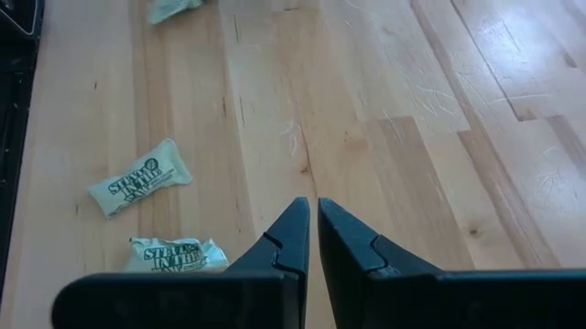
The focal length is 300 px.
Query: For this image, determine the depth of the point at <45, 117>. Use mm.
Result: The point at <45, 117> sits about 206 millimeters away.
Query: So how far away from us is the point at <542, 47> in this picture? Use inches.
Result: The camera is 10.7 inches from the point at <542, 47>.
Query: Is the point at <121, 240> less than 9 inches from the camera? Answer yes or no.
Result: yes
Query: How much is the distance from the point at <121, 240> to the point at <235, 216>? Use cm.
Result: They're about 6.9 centimeters apart.
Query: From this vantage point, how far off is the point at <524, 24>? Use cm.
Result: 28.3 centimeters, roughly.
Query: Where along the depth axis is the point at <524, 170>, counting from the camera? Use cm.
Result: It's about 22.0 centimeters away.
